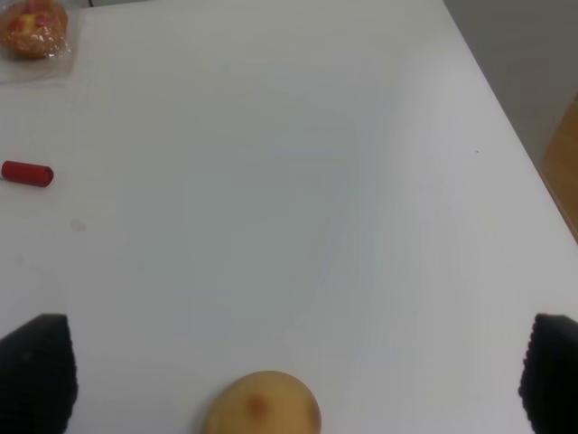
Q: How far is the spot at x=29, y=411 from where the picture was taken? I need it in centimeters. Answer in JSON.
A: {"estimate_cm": 9.9}
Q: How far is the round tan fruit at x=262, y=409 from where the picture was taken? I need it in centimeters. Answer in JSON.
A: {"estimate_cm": 31.1}
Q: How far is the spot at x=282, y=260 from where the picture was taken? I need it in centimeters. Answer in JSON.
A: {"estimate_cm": 42.7}
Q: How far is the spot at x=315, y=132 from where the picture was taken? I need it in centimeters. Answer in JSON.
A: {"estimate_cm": 51.1}
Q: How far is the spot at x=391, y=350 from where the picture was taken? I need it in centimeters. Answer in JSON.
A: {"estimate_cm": 38.4}
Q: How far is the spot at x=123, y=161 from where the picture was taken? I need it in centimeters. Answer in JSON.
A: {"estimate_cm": 48.8}
